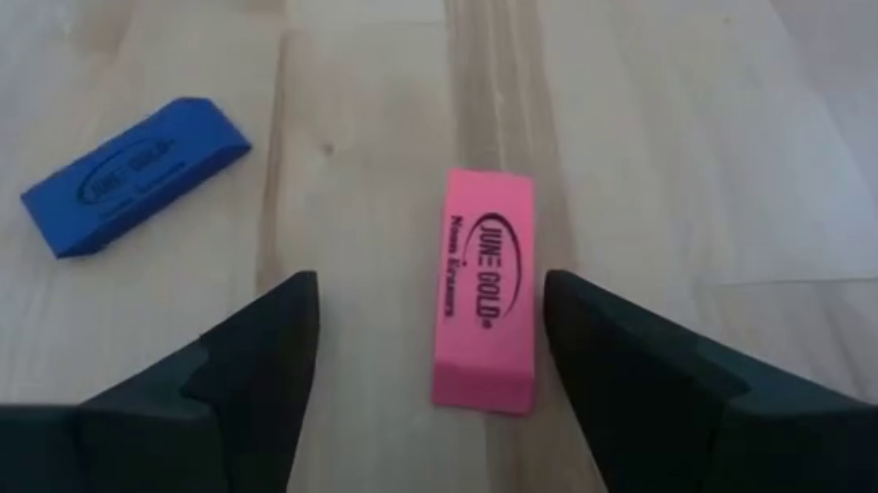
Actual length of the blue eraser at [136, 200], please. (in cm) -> 4.8 cm.
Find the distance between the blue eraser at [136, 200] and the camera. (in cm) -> 11.7 cm.
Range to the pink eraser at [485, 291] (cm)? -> 10.3 cm.
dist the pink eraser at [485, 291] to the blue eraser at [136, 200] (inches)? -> 3.1 in.
